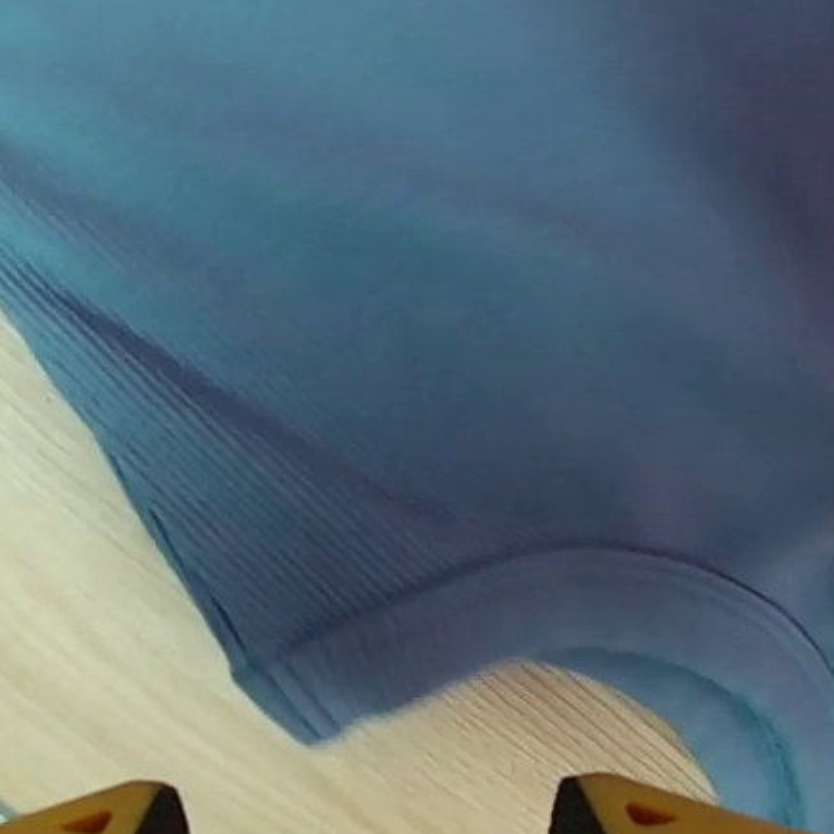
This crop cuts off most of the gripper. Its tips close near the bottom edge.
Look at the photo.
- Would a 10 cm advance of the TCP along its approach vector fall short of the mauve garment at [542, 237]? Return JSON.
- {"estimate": false}
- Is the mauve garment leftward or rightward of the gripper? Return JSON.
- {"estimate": "right"}
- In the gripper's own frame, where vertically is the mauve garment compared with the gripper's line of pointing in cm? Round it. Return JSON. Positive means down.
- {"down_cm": -5}
